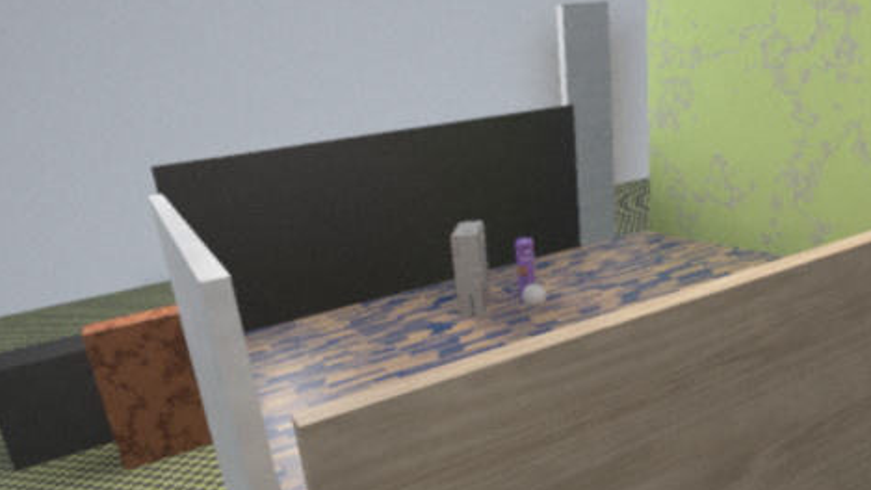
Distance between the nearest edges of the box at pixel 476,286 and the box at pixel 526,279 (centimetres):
5.6
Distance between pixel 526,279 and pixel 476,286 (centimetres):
9.6
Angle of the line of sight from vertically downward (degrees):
77
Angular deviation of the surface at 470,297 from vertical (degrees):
0
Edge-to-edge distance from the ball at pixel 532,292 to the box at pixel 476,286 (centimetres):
6.2
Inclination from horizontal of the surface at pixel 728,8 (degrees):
90
